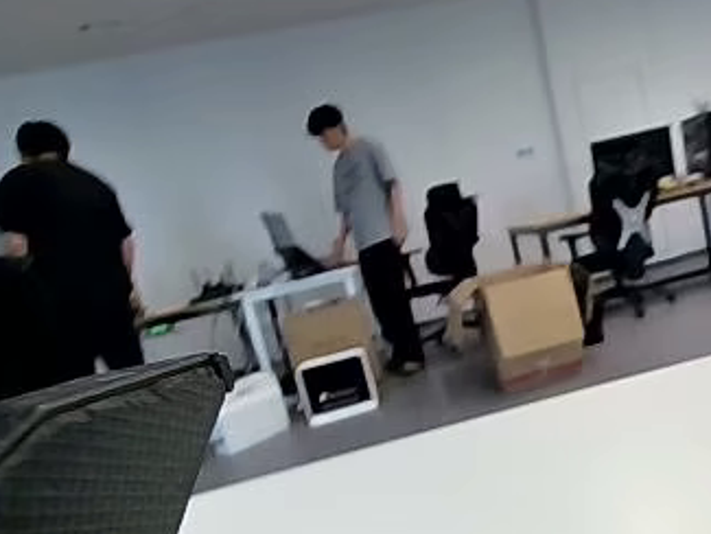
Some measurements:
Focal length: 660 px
I want the depth gap: how far behind point (57, 438) is point (202, 373)? Answer: 2.5cm.
I want the depth gap: how far behind point (9, 530) is point (162, 430)? Answer: 2.3cm.
Quick one: depth of point (158, 377)? Answer: Around 8.6cm.
Compute the norm of the vector from point (57, 438) to point (136, 427). Answer: Roughly 1.2cm in a straight line.
Q: distance between point (162, 430) and point (202, 373)? Answer: I get 1.1cm.
please estimate depth for point (136, 427) Answer: Looks like 8.0cm.
need distance point (158, 377) to point (9, 530) Answer: It's about 2.7cm.
Is point (99, 486) less than 10cm out from the lens? Answer: yes
